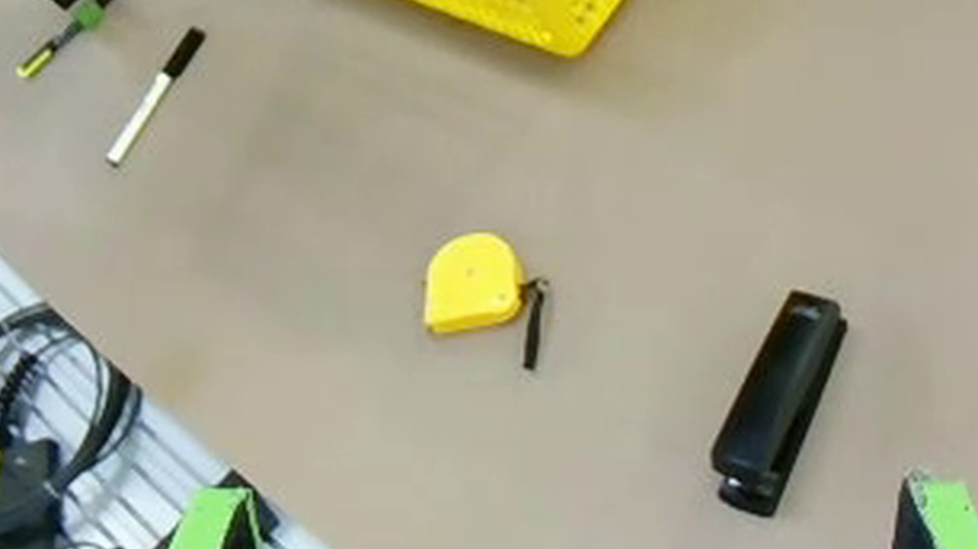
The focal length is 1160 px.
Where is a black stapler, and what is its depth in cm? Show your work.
Pixel: (762, 438)
Opposite edges: (733, 506), (816, 299)
Size in pixels = √((816 - 733)² + (506 - 299)²) = 223 px
Actual size ≈ 11.9 cm
Depth = focal length × actual size / size in pixels = 1160 × 11.9 / 223 = 61.9 cm
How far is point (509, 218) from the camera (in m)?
0.750
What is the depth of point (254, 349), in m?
0.758
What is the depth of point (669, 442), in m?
0.632
